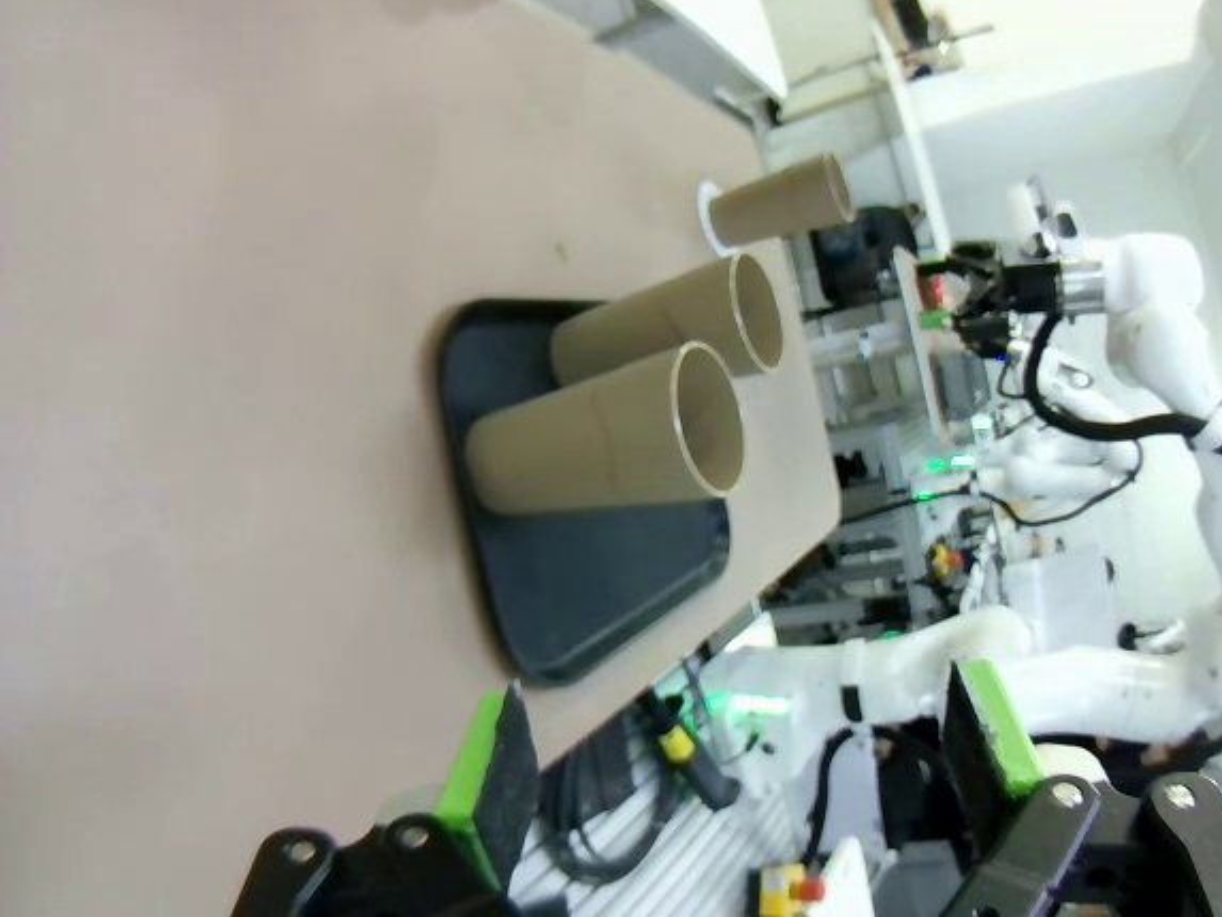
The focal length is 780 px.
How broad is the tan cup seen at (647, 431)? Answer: around 7.1cm
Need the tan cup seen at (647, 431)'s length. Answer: around 16.7cm
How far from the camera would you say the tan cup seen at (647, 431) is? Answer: around 39.2cm
